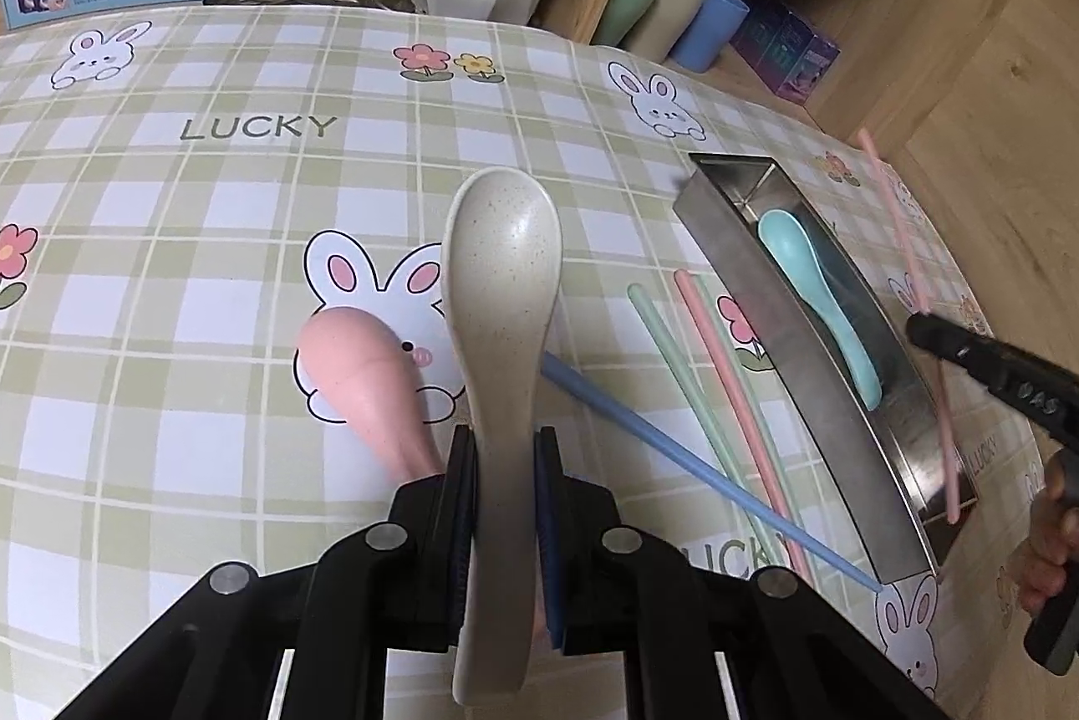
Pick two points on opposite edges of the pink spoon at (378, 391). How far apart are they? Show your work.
True size ~ 3.3 cm
Edges: (343, 416), (415, 367)
Apparent size = sqrt((415 - 343)**2 + (416 - 367)**2) = 87 px
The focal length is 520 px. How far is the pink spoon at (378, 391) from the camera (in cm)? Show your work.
Distance from the camera = focal length * true size / apparent size = 520 * 3.3 / 87 = 19.7 cm
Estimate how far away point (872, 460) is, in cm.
20.2
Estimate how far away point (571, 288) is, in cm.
25.2
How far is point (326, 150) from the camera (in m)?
0.26
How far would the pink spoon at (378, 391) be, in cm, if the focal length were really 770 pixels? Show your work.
Distance from the camera = focal length * true size / apparent size = 770 * 3.3 / 87 = 29.2 cm
